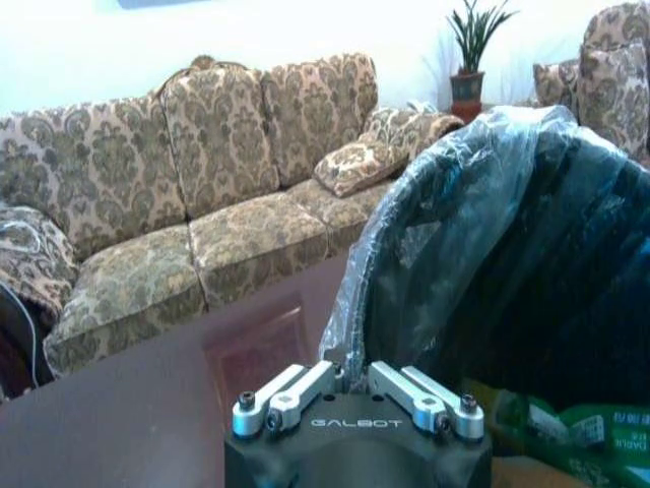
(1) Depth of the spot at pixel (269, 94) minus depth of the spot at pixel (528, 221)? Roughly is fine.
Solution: I'd say 1.7 metres.
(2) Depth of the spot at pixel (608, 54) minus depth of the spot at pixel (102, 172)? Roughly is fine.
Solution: I'd say -0.2 metres.
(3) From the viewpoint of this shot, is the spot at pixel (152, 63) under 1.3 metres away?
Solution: No.
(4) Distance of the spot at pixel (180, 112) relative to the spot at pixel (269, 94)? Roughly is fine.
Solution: roughly 0.5 metres
